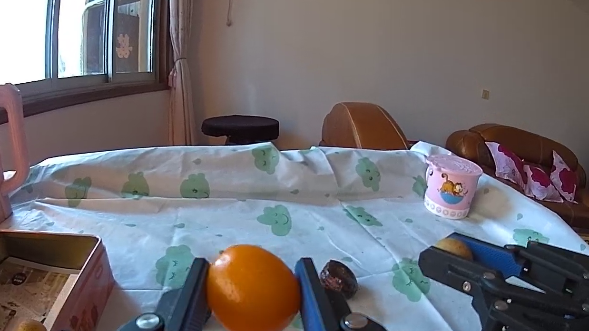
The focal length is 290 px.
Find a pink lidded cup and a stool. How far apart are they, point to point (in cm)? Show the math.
Pink lidded cup: pixel (451, 186), depth ≈ 37.2 cm
Stool: pixel (240, 129), depth ≈ 206.7 cm
Gap across the image ≈ 59.6 cm
Depth gap = 206.7 - 37.2 = 169.5 cm
Straight-line distance = sqrt(gap across the image^2 + depth gap^2) = sqrt(59.6^2 + 169.5^2) = 179.7 cm
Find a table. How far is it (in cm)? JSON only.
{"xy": [212, 200], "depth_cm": 41.1}
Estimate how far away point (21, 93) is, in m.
0.96
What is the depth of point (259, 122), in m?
2.17
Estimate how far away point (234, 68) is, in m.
2.43
